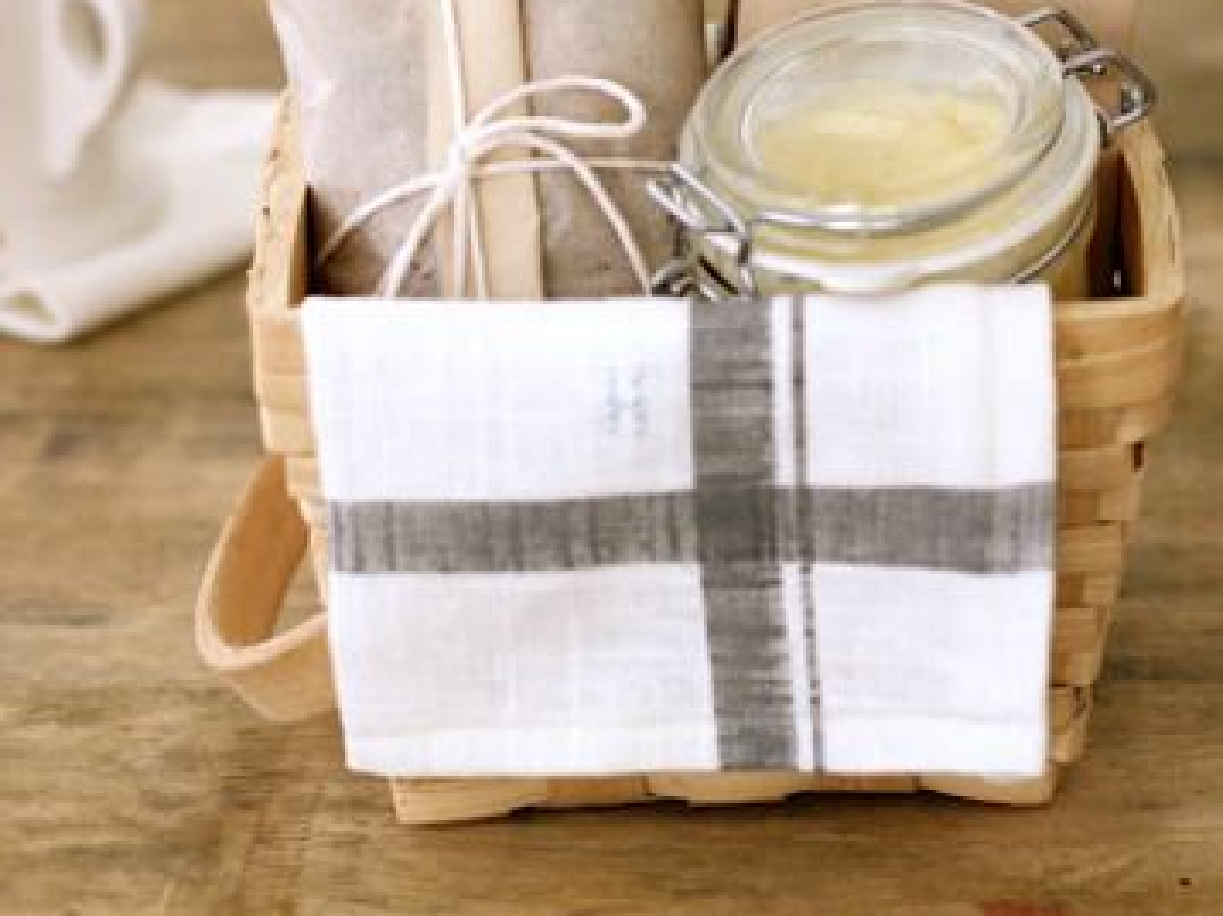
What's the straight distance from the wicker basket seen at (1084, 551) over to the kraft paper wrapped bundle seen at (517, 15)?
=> approx 175 millimetres
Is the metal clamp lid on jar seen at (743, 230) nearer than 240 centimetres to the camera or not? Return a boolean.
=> True
